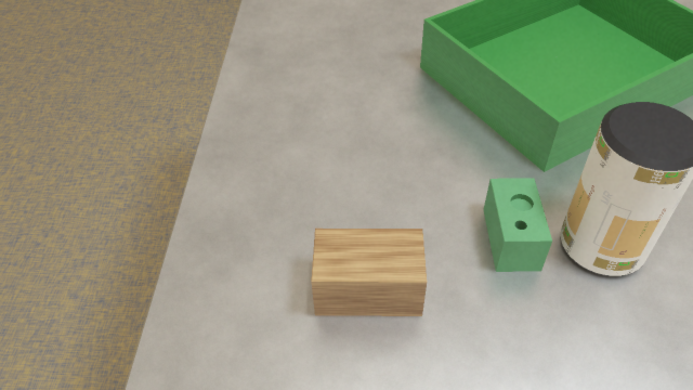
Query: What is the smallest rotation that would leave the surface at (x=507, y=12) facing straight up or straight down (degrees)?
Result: 90°
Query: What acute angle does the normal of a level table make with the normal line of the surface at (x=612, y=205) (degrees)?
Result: 90°
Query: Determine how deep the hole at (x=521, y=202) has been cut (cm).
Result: 0.6 centimeters
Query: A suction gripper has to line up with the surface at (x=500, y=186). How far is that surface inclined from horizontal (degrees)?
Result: 0°
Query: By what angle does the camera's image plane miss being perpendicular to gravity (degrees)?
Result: 43°
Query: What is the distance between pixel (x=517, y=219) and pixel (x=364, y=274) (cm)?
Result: 12.7 centimeters
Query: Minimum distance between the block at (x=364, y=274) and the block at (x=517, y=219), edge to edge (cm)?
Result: 5.9 centimeters
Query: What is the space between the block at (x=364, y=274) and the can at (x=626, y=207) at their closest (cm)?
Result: 11.5 centimeters
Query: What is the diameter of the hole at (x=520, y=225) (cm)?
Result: 0.9 centimeters
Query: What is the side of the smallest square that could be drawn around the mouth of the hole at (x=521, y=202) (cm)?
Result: 1.8 centimeters
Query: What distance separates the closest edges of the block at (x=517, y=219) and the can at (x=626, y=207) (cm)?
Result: 2.0 centimeters
